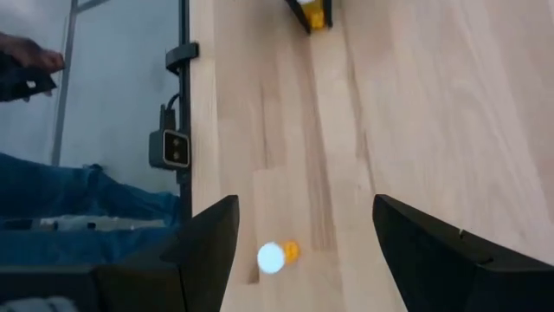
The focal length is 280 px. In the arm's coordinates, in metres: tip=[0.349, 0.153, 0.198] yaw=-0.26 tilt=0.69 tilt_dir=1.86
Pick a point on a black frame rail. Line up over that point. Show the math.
Black frame rail: pixel (183, 104)
Spot straight below the gripper: (364, 213)
Gap right in the picture ≈ -0.244 m
Gap up in the picture ≈ 0.156 m
Picture right, in the arm's axes = (cos(yaw), sin(yaw)) = (cos(-0.26), sin(-0.26)) = (0.966, -0.257)
Picture up, in the arm's axes = (-sin(yaw), cos(yaw)) = (0.257, 0.966)
Move = gap right × picture right + gap up × picture up = -0.244 × (0.966, -0.257) + 0.156 × (0.257, 0.966) = (-0.196, 0.213) m
Target = tip + move = (0.349, 0.153) + (-0.196, 0.213) = (0.153, 0.366) m
Length of the move = √((-0.196)² + 0.213²) = 0.289 m
Lined up to begin with (within 0.02 m)? 0.289 ≥ 0.02, so no
